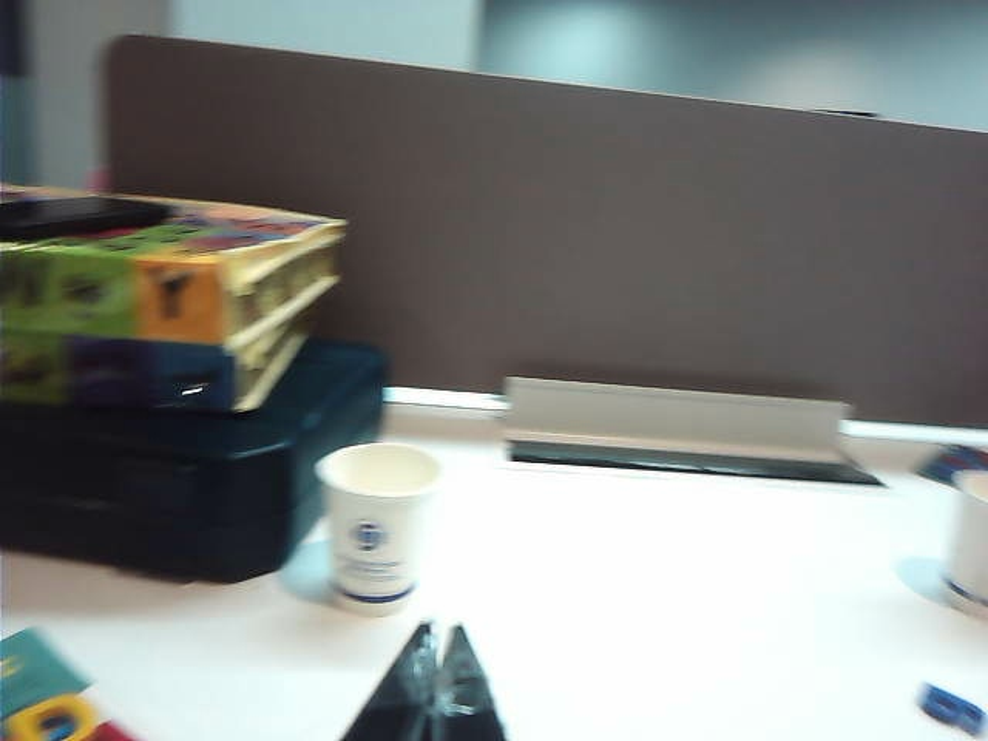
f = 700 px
Q: Does the centred logo appear on the right-hand side relative to the gripper?
Options: No | Yes
A: No
Q: Tell me how much farther the gripper must advance to line up with the centred logo.
Options: 12.5 cm | 46.0 cm | 23.9 cm | 88.2 cm
A: 23.9 cm
